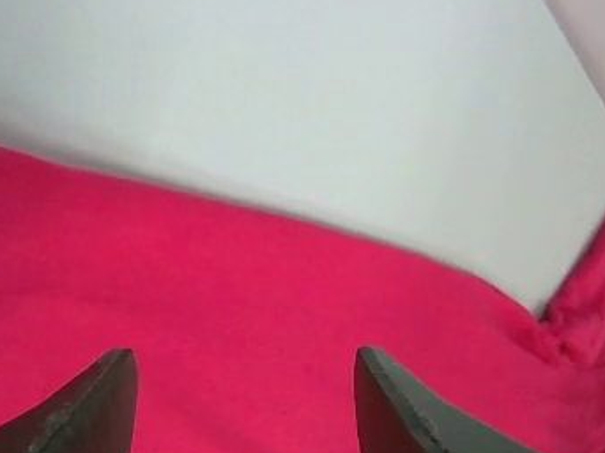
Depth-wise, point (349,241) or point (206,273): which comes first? Looks like point (206,273).
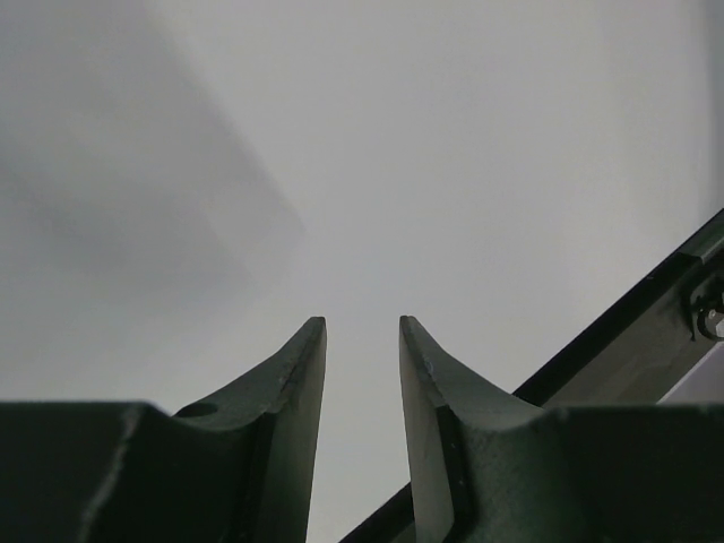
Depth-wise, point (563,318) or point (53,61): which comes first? Looks like point (53,61).
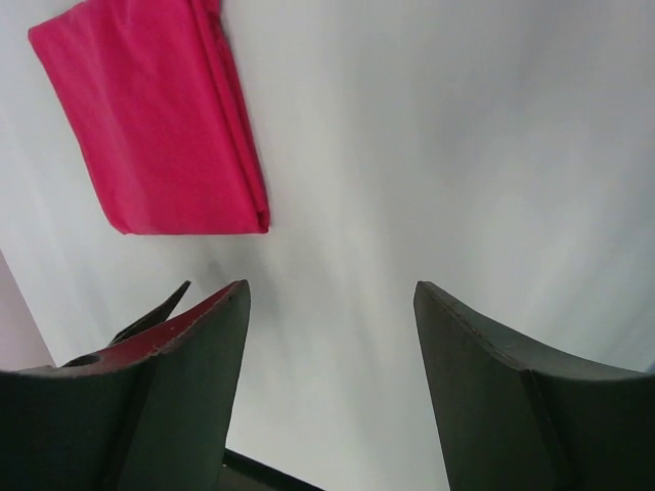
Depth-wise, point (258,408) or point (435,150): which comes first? Looks like point (435,150).
